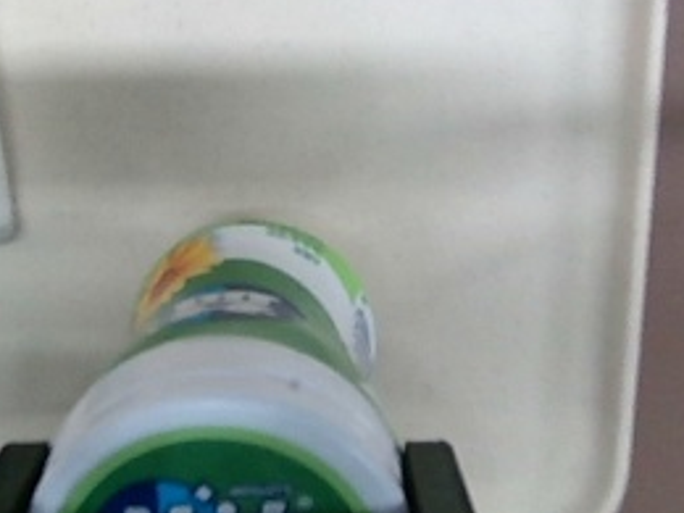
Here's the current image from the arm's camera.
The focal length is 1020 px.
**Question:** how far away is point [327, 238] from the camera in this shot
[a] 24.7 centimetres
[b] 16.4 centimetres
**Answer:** [a]

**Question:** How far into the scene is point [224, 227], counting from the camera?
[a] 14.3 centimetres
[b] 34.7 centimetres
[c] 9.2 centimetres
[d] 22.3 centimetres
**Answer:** [d]

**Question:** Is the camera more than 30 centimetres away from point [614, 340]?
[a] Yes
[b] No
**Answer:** [b]

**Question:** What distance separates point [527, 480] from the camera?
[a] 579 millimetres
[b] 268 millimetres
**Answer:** [b]

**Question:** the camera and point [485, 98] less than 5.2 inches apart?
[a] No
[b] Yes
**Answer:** [a]

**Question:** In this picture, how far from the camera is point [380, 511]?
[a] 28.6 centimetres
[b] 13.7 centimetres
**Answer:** [b]

